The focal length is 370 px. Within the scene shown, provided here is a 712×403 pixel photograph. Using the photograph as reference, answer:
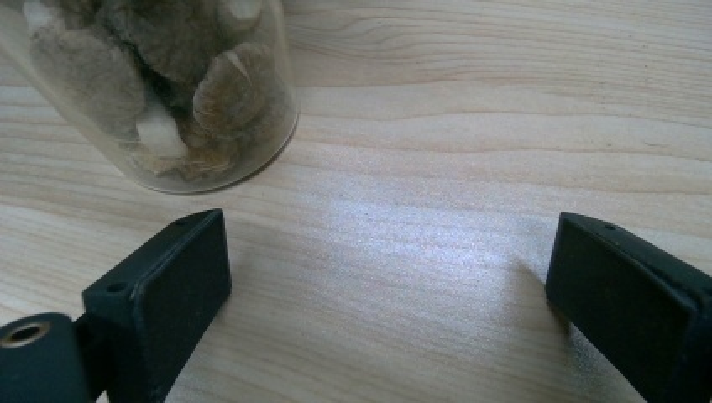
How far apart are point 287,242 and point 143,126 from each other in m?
0.05

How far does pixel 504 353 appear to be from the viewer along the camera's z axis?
0.299 feet

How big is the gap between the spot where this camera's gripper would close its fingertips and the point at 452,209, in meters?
0.02

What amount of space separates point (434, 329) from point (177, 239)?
6.5 centimetres

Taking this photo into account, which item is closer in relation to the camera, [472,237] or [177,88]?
[177,88]

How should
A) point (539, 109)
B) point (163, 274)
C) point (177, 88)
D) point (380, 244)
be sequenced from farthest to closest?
point (539, 109) > point (380, 244) > point (177, 88) > point (163, 274)

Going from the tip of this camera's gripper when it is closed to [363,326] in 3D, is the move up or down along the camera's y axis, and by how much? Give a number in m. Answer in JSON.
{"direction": "down", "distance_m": 0.026}

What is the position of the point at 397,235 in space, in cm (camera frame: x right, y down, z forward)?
(1.2, 1.0, 10.6)

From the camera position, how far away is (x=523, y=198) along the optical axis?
0.368ft

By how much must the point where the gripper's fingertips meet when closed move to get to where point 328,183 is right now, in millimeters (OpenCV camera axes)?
(-17, -12, 2)

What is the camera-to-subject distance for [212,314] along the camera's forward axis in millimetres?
77

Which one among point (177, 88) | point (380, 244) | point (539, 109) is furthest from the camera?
point (539, 109)

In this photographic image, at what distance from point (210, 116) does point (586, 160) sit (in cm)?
11.6

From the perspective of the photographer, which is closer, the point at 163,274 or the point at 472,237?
the point at 163,274

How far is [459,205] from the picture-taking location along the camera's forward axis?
111mm

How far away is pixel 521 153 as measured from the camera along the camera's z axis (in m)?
0.12

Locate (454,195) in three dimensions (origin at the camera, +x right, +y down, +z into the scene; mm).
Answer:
(31, -2, 113)

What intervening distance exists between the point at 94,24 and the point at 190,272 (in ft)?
0.16

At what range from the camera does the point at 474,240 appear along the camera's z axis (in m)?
0.11

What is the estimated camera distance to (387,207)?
0.363ft

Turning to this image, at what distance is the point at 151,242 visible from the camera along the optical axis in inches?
2.64

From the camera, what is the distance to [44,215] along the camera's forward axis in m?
0.11

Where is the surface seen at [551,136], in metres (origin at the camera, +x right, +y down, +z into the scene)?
(0.067, -0.022, 0.124)

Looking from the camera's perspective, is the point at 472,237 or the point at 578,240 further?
the point at 472,237

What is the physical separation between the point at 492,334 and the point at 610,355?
2.8 centimetres

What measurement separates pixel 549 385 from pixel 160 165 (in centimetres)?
11.5

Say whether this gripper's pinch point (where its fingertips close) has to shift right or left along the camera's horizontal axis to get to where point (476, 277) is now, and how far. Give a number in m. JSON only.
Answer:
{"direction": "right", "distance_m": 0.024}
